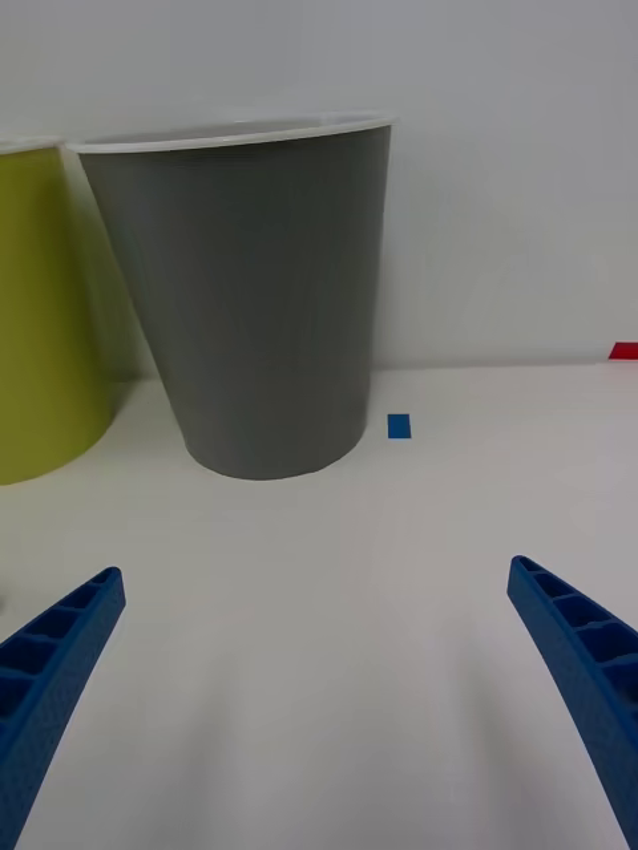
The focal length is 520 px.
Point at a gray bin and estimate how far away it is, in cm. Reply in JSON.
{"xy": [253, 284], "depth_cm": 30.2}
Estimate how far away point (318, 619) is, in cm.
29.3
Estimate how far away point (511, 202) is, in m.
0.43
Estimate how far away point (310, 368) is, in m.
0.35
